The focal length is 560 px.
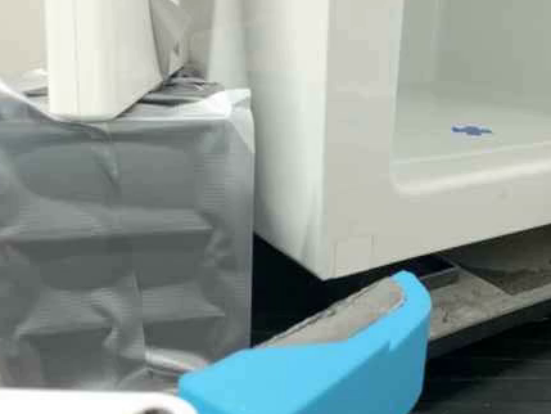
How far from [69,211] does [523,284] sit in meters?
0.22

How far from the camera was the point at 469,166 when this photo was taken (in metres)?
0.27

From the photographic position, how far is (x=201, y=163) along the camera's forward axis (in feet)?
0.67

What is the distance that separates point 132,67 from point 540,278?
0.732 feet

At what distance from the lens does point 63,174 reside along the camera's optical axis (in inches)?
7.87

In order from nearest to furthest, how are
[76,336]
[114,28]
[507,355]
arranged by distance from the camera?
[114,28] → [76,336] → [507,355]

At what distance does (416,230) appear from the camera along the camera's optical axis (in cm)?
25.1

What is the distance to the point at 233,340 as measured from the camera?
9.14 inches

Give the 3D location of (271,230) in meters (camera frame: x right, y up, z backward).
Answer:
(-0.002, -0.011, -0.257)

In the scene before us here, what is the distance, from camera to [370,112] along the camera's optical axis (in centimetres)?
21.8

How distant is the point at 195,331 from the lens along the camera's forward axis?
0.749ft

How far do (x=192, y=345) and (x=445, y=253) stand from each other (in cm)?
15.4

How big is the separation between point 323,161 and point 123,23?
85 mm

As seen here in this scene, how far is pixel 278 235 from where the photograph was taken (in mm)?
254

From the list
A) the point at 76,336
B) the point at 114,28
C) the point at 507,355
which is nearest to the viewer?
the point at 114,28

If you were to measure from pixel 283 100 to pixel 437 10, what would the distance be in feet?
1.14

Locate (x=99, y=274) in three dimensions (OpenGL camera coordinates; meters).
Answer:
(-0.064, -0.025, -0.215)

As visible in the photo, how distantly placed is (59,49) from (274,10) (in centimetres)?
7.9

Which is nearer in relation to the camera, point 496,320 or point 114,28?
point 114,28

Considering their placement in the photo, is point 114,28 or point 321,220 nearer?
point 114,28

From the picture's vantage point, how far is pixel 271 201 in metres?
0.25

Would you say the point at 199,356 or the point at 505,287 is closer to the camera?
the point at 199,356

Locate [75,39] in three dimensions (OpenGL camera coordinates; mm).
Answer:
(-63, 53, -187)
